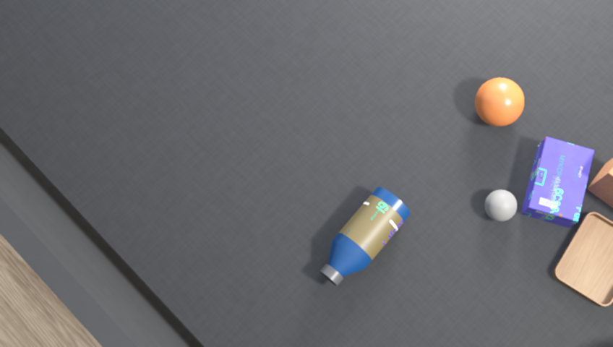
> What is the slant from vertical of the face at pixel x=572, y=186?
~90°
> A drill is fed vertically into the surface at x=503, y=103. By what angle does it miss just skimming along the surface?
~67°
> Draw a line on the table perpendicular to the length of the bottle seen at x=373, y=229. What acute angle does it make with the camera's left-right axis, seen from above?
~41°
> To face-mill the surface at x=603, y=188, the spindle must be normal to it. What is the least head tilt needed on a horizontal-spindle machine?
~0°
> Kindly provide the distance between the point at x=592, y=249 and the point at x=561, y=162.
~12.8 cm
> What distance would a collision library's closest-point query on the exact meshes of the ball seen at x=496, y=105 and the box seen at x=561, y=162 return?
~4.5 cm
